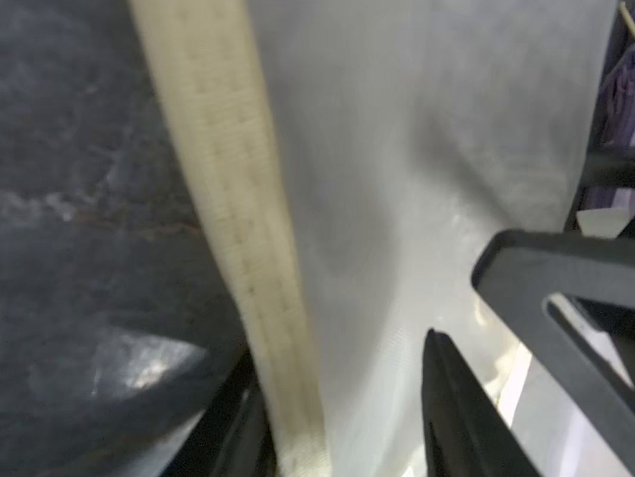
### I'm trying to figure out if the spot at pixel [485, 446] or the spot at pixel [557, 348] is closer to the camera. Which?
the spot at pixel [485, 446]

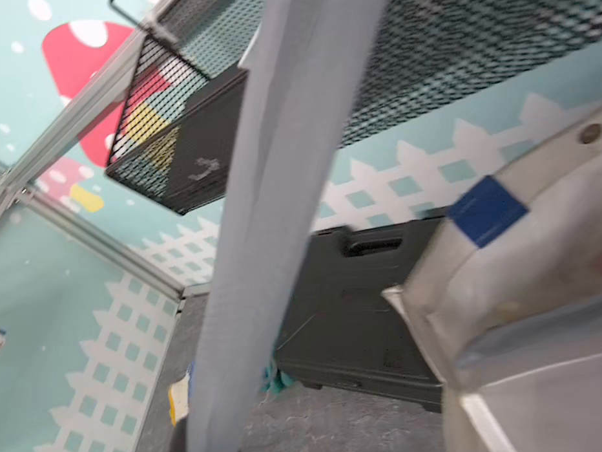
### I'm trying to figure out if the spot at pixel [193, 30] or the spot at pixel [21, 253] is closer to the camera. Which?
the spot at pixel [193, 30]

